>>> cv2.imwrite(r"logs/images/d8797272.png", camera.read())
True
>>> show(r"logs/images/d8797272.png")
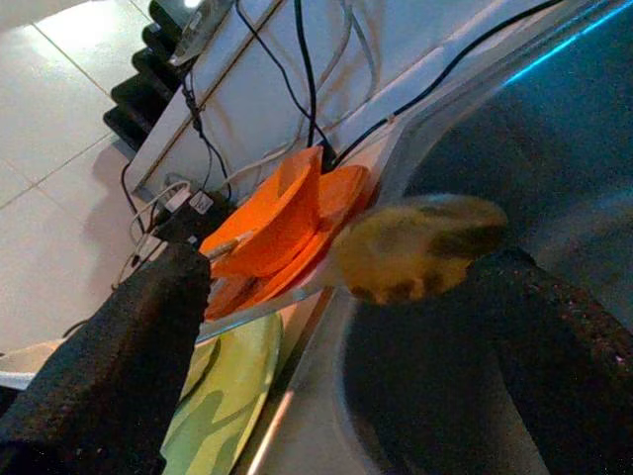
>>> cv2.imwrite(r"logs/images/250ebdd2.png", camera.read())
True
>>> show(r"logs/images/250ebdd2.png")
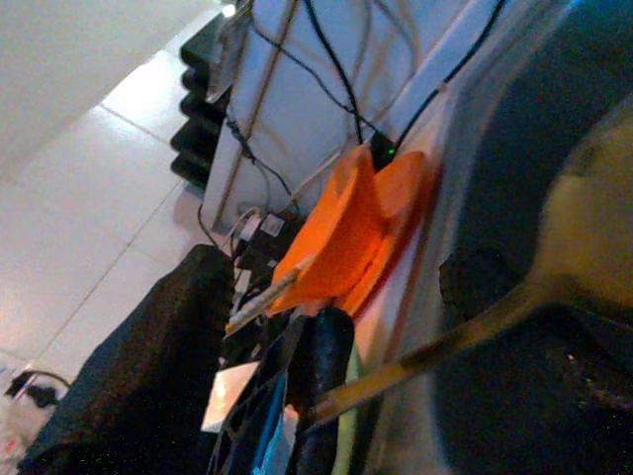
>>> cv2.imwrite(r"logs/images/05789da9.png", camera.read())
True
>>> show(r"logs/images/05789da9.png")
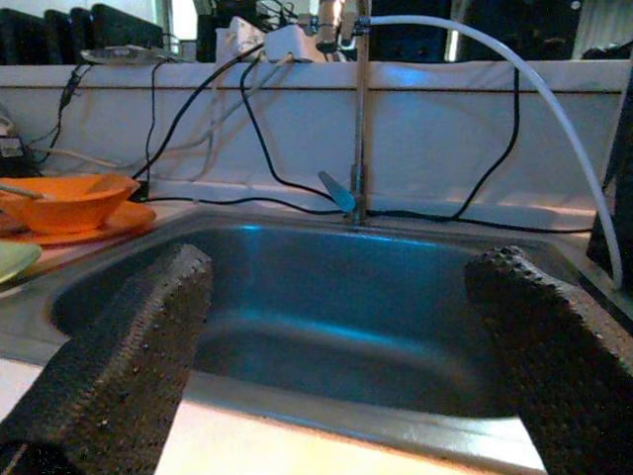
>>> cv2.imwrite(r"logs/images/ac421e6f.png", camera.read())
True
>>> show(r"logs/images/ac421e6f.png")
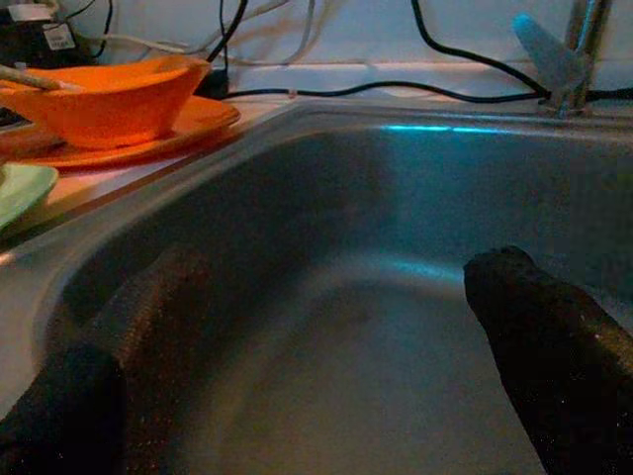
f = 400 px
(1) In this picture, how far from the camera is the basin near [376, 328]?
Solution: 38.5 cm or so.
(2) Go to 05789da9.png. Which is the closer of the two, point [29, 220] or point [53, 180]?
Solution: Point [29, 220].
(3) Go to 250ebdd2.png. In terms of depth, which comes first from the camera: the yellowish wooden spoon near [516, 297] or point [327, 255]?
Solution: I'd say the yellowish wooden spoon near [516, 297].
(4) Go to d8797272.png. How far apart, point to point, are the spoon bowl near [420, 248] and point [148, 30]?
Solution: Looks like 67.5 cm.
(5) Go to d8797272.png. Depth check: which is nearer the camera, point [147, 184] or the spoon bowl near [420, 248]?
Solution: I'd say the spoon bowl near [420, 248].
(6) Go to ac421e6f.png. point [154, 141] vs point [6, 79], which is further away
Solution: Looks like point [154, 141].
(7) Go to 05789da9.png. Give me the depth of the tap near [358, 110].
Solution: Somewhere near 56.4 cm.
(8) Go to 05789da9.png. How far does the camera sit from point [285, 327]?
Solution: 61.7 cm or so.
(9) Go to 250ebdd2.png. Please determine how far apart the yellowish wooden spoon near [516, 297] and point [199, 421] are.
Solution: It's about 5.9 cm.
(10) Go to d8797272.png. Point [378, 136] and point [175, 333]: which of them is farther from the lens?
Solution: Point [378, 136] is more distant.
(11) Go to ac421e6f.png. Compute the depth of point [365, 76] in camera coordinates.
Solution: 46.5 cm from the camera.
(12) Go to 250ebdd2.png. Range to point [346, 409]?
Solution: I'd say 10.2 cm.
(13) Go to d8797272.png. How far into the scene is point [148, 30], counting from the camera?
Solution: Point [148, 30] sits about 63.7 cm away.
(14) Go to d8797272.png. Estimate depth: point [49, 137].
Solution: 80.8 cm.
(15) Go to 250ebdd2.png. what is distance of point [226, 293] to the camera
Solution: Somewhere near 8.9 cm.
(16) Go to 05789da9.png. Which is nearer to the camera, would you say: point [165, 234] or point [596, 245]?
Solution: Point [596, 245] is nearer the lens.
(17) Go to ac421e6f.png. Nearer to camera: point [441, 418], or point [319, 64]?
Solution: Point [441, 418], by the look of it.
